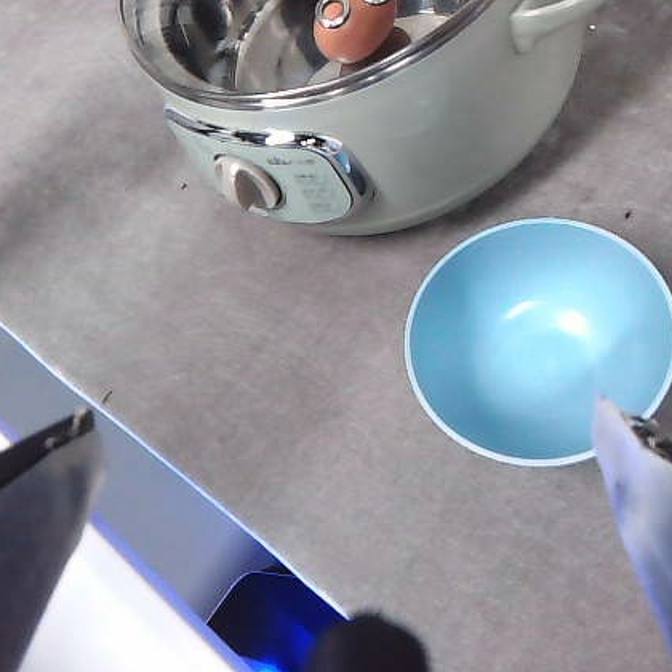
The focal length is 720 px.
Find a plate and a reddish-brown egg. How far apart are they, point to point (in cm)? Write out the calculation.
Plate: pixel (543, 332), depth ≈ 37.2 cm
Reddish-brown egg: pixel (354, 26), depth ≈ 41.7 cm
Offset in the image plane ≈ 19.9 cm
Depth offset = 41.7 - 37.2 = 4.5 cm
Straight-line distance = √(offset in the image plane² + depth offset²) = √(19.9² + 4.5²) = 20.4 cm
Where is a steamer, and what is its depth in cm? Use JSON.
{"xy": [375, 119], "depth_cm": 33.4}
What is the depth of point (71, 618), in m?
0.403
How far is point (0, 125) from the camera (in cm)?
61.7
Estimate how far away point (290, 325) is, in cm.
43.6
